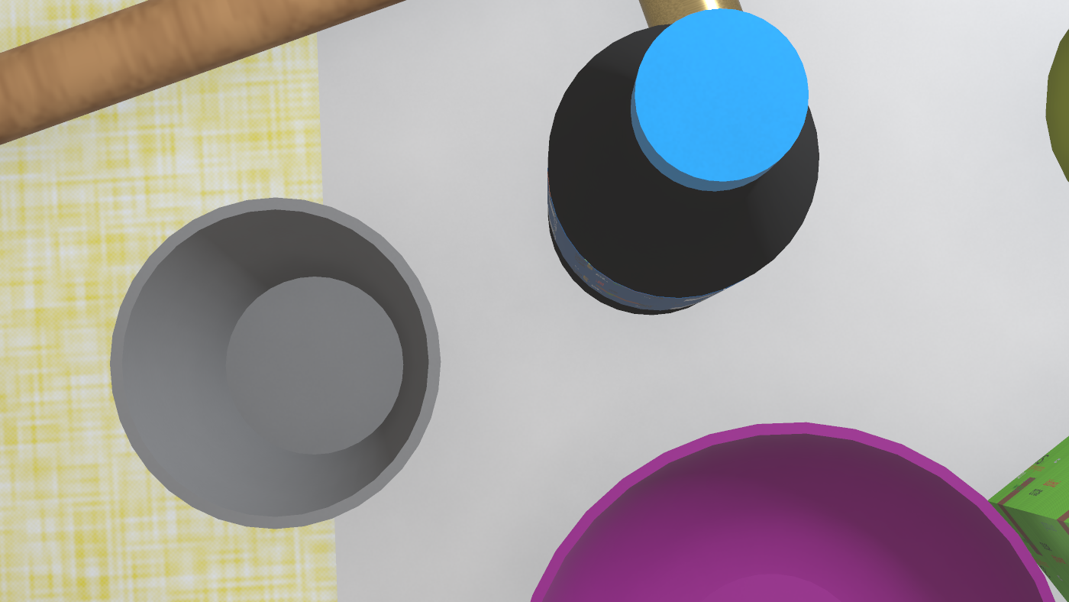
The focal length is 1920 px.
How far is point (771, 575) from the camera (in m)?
0.553
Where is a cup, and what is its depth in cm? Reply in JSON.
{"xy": [275, 363], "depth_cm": 55.6}
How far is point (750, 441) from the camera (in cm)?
51.1
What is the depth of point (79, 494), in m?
0.560
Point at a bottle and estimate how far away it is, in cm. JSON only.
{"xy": [681, 161], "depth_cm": 33.0}
